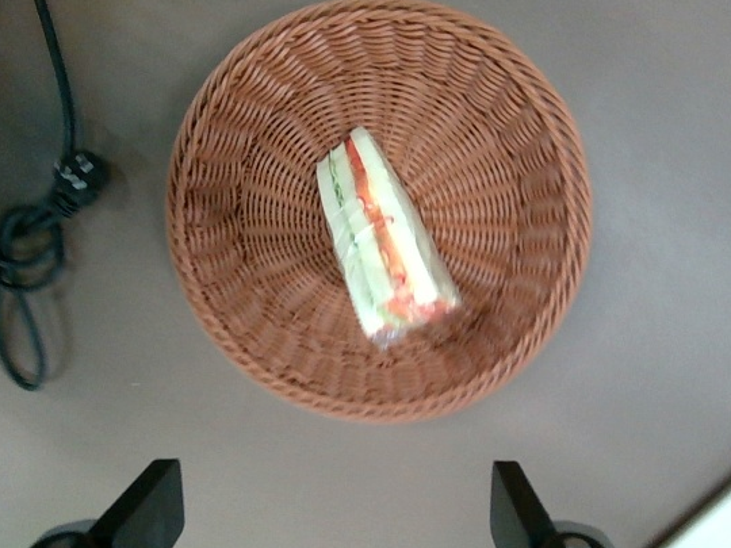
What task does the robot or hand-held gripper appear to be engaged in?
Picking or placing a food item
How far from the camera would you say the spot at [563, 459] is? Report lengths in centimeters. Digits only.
44.7
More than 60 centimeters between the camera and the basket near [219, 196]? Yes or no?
No.
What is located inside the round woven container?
A wrapped sandwich
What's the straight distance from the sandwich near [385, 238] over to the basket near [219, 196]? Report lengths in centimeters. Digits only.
15.3
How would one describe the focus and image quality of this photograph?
The image is somewhat soft and grainy, although the main objects remain recognisable.
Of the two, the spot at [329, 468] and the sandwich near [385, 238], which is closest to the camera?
sandwich near [385, 238]
